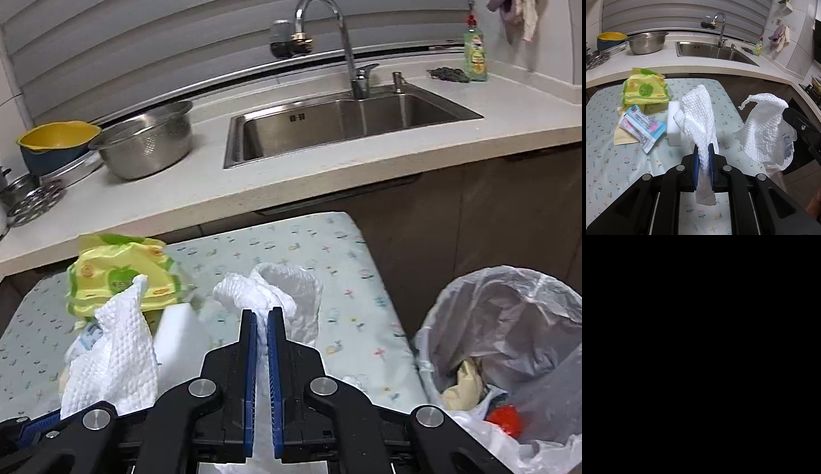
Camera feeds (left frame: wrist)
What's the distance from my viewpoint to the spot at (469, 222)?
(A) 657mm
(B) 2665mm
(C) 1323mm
(A) 657mm
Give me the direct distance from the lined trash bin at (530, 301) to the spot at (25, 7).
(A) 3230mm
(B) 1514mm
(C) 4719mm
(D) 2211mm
(B) 1514mm
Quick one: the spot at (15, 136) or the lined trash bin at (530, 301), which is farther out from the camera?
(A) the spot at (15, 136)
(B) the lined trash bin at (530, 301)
(A) the spot at (15, 136)
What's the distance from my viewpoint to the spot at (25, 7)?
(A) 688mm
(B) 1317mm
(A) 688mm
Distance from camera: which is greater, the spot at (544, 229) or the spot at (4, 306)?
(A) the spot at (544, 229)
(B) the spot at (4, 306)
(A) the spot at (544, 229)
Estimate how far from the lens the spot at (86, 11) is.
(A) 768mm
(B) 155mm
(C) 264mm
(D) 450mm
(A) 768mm
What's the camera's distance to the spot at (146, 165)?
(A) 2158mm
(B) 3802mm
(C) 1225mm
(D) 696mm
(D) 696mm
